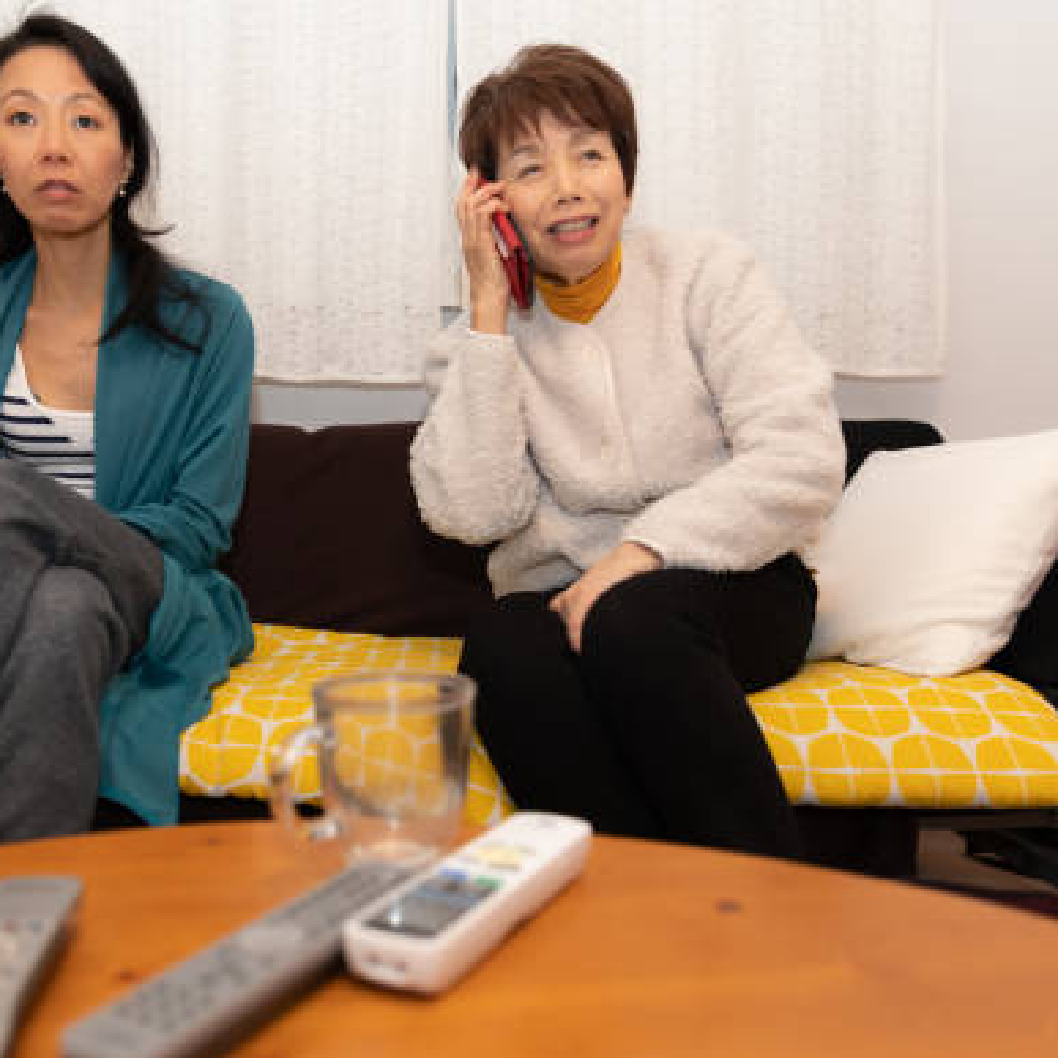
### From where this photo was taken, how far away is the glass mug, in m? Round it. Just the number.
0.9

### Which is farther away in this picture, the white remote control located at x=466, y=903 or the smartphone located at x=512, y=255?
smartphone

### Can you tell if the spot at x=930, y=668 is more than 2.8 metres away from the camera? Reply YES or NO.
NO.

### Can you tell how far the spot at x=485, y=6 is from the camera, in m? Round it. Just the number.
2.2

### Compute the depth of the spot at x=764, y=190 in camera coordinates. Measure in m. Round it. Just the number.
2.2

